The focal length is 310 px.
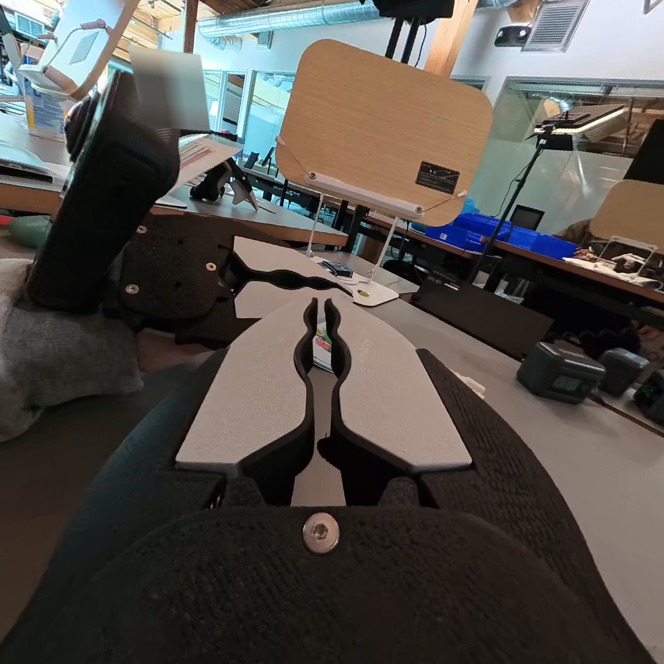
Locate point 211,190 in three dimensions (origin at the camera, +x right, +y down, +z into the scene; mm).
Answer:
(-271, -317, 671)

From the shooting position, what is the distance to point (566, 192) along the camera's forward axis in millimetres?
3226

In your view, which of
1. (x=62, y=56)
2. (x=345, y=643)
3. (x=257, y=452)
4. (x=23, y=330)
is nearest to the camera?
(x=345, y=643)

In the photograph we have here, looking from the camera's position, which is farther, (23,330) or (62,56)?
(62,56)

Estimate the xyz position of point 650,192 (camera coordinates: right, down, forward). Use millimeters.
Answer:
(1253, -552, 1231)

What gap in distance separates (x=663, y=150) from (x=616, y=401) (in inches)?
50.95

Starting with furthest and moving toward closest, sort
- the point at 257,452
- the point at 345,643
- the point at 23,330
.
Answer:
the point at 23,330 > the point at 257,452 > the point at 345,643

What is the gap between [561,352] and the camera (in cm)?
39.6

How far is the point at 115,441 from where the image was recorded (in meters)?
0.18

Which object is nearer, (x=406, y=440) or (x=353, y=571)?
(x=353, y=571)

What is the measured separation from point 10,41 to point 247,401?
186.0 cm

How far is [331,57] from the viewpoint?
1.630 feet

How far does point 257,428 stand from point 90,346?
15.3cm

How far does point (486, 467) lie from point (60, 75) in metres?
0.58

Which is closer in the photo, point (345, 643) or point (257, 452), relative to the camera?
point (345, 643)

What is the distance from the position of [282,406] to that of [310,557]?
0.03 metres

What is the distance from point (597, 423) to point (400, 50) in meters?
4.95

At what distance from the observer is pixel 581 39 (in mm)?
2847

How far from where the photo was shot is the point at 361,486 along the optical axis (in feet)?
0.66

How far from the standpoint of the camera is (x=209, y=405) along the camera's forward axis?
0.252 ft

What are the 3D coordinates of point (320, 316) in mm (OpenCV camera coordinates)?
(-10, -13, 252)

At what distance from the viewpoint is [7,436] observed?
0.16 metres

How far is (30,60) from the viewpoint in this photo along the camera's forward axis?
747 millimetres
